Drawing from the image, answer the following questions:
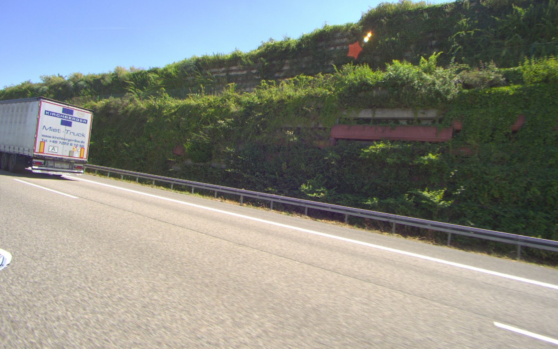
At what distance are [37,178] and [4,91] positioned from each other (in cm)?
7534

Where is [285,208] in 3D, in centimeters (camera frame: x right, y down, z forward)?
(28, 144, 1657)

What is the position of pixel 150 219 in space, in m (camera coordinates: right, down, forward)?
(-3.62, 0.99, 7.97)

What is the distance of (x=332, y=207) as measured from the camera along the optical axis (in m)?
12.7

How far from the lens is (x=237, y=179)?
1914cm

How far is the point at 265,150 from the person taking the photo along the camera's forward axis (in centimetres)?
1927

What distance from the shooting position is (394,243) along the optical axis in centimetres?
945

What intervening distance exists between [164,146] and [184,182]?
810 centimetres

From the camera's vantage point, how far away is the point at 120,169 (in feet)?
86.6

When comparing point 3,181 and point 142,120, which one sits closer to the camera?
point 3,181

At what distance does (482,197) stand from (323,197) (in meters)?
6.97

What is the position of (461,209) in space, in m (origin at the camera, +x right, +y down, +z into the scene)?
(7.84, 1.12, 12.43)

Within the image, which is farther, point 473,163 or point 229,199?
point 229,199

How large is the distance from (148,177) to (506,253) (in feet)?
65.9

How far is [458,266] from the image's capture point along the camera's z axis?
716 cm

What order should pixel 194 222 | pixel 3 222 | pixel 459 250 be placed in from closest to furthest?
pixel 3 222 → pixel 194 222 → pixel 459 250

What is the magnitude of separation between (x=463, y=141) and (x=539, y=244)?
583 centimetres

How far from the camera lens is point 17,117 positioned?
633 inches

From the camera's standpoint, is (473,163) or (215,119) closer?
(473,163)

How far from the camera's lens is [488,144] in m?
12.9

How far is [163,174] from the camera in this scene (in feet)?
76.4

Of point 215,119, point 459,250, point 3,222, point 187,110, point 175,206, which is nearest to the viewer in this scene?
point 3,222

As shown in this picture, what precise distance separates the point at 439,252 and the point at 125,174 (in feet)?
67.9
